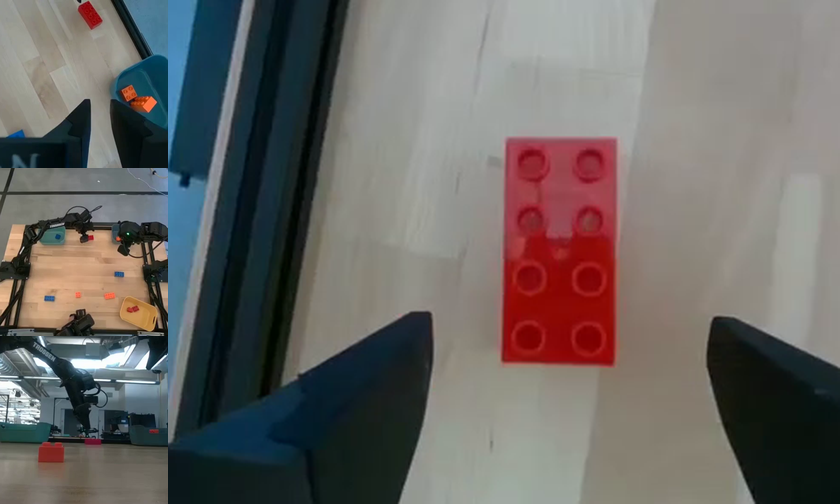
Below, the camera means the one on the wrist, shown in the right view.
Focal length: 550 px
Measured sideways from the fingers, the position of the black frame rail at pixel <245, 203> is 9.4 cm to the left.
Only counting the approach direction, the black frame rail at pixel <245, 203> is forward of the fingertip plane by 6.4 cm.
